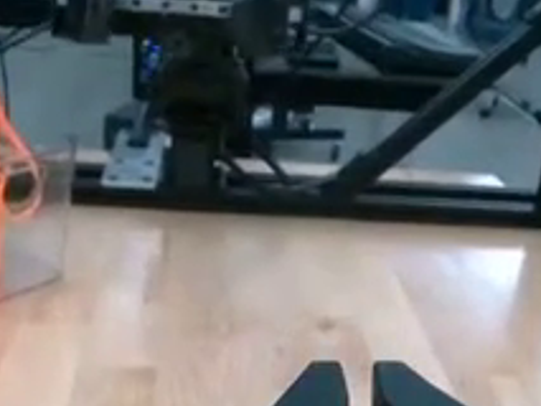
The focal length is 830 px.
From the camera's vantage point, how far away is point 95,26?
0.56 metres

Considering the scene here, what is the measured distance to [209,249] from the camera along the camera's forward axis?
695 mm

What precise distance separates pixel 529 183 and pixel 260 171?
0.909ft

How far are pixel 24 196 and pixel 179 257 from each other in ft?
0.46

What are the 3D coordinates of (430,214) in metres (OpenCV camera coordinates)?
(0.155, 0.012, 0.798)

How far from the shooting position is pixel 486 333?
59.6cm

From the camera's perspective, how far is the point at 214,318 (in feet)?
1.91

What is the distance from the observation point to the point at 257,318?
1.927 ft

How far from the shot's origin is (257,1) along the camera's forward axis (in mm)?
569

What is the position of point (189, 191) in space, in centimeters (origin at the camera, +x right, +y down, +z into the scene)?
(-7.6, -1.0, 77.6)

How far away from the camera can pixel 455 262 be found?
2.357 ft

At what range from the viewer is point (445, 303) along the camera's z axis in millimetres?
637

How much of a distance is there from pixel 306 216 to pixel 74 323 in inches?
11.58

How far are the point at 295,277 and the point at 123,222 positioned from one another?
0.586 feet

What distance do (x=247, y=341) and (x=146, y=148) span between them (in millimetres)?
350

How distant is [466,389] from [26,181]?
0.34 meters

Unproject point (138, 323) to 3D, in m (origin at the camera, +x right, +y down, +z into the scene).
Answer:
(-0.091, 0.083, 0.564)

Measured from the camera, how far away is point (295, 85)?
112.1 cm
